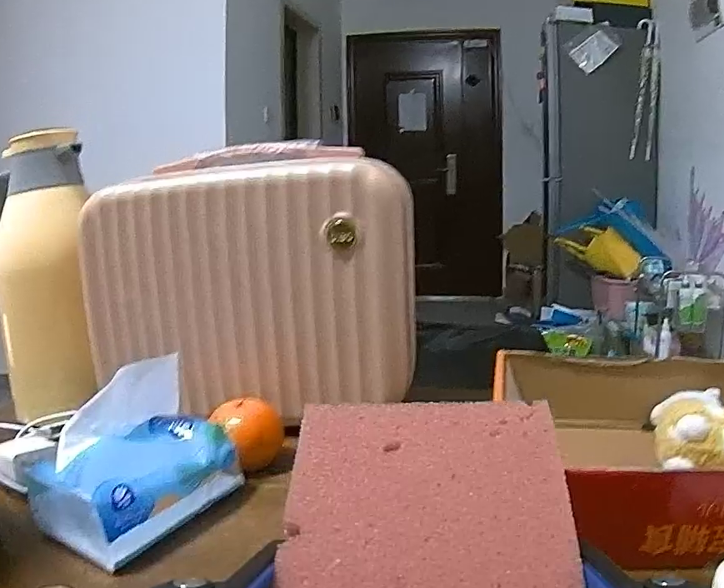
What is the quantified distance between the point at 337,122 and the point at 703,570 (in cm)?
464.8

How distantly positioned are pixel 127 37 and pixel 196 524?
292.2 centimetres

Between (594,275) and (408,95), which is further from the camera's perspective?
(408,95)

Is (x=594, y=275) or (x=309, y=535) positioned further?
(x=594, y=275)

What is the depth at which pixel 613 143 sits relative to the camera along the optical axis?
2859 mm

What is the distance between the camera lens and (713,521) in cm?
29.9

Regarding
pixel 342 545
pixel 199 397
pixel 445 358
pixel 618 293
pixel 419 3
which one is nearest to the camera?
pixel 342 545

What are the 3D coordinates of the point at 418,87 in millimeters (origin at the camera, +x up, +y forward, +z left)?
(1632, 4718, -408)

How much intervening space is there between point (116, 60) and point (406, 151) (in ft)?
8.477

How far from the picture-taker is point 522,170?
4.690 metres

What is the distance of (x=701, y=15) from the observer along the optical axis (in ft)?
6.557

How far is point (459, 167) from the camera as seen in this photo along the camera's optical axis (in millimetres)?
4779

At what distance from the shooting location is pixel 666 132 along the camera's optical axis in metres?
2.661

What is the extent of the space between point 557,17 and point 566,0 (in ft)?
4.555

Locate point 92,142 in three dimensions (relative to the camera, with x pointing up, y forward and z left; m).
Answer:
(0.794, 2.855, 1.345)

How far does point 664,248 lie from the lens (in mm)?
2261

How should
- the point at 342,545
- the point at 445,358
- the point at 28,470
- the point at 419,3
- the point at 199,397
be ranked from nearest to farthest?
the point at 342,545, the point at 28,470, the point at 199,397, the point at 445,358, the point at 419,3

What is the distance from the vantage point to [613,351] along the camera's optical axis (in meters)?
2.473

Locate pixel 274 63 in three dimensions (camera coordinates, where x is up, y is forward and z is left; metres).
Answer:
(1.316, 3.362, 0.512)

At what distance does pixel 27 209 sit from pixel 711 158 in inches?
88.21

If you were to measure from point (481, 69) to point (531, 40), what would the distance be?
46.0cm

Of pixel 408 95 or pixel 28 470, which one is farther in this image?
pixel 408 95

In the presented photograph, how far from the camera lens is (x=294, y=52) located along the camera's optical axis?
4.016 metres
